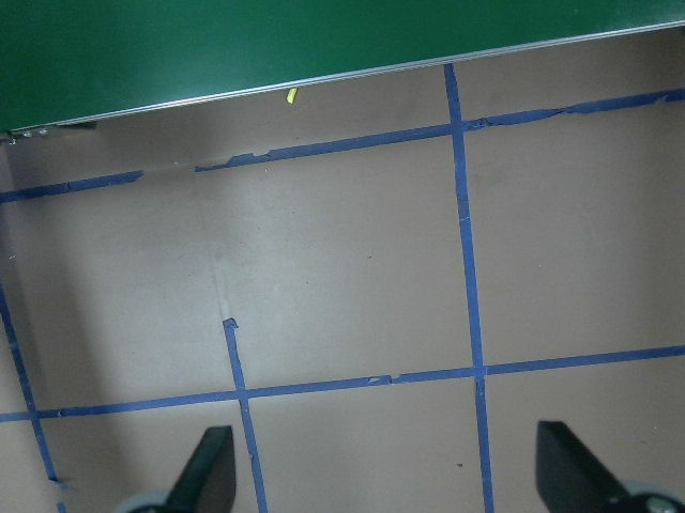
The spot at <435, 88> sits 18 inches from the camera.
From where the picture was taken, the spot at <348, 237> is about 19 inches away.
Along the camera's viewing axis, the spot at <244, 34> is 15 inches out.
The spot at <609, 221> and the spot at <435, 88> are 8 inches apart.
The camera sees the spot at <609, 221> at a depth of 18 inches.
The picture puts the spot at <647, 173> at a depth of 18 inches.
